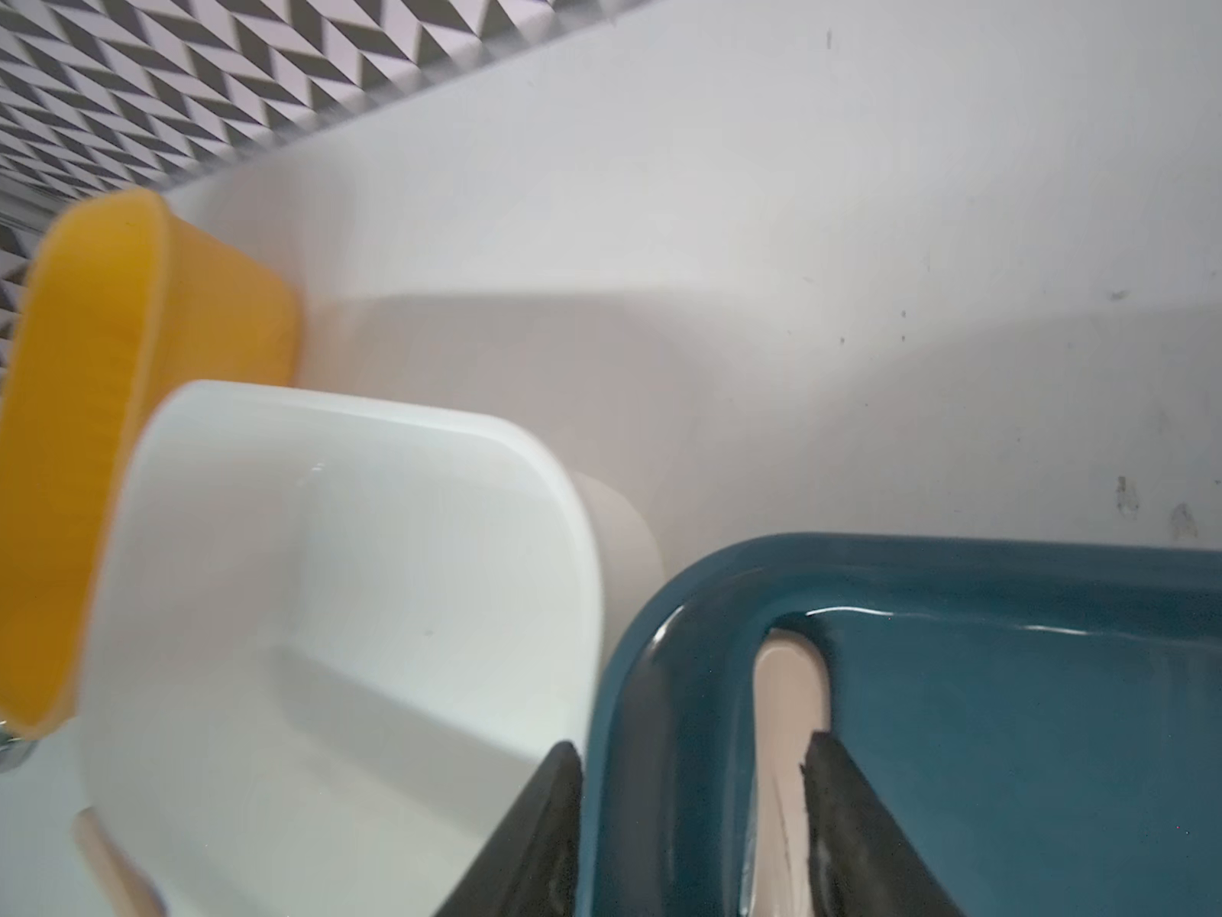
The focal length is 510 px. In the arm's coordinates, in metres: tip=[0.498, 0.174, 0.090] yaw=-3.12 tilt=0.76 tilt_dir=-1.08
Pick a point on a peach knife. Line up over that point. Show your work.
Peach knife: at (787, 698)
Spot straight below the gripper: (734, 704)
Offset right in the image: about 0.014 m
Offset up in the image: about 0.003 m
Image right, in the arm's axes = (cos(yaw), sin(yaw)) = (cos(-3.12), sin(-3.12)) = (-1.000, -0.022)
Image up, in the arm's axes = (-sin(yaw), cos(yaw)) = (0.022, -1.000)
Move = offset right * image right + offset up * image up = 0.014 * (-1.000, -0.022) + 0.003 * (0.022, -1.000) = (-0.014, -0.003) m
New position = tip + move = (0.498, 0.174) + (-0.014, -0.003) = (0.484, 0.171) m
Length of the move = sqrt((-0.014)^2 + (-0.003)^2) = 0.014 m
Already lined up (within 0.02 m)? 0.014 < 0.02, so yes
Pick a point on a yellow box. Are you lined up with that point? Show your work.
Yellow box: at (88, 435)
Spot straight below the gripper: (734, 704)
Offset right in the image: about -0.413 m
Offset up in the image: about 0.112 m
Image right, in the arm's axes = (cos(yaw), sin(yaw)) = (cos(-3.12), sin(-3.12)) = (-1.000, -0.022)
Image up, in the arm's axes = (-sin(yaw), cos(yaw)) = (0.022, -1.000)
Move = offset right * image right + offset up * image up = -0.413 * (-1.000, -0.022) + 0.112 * (0.022, -1.000) = (0.415, -0.103) m
New position = tip + move = (0.498, 0.174) + (0.415, -0.103) = (0.913, 0.071) m
Length of the move = sqrt(0.415^2 + (-0.103)^2) = 0.428 m
Lined up (within 0.02 m)? 0.428 >= 0.02, so no
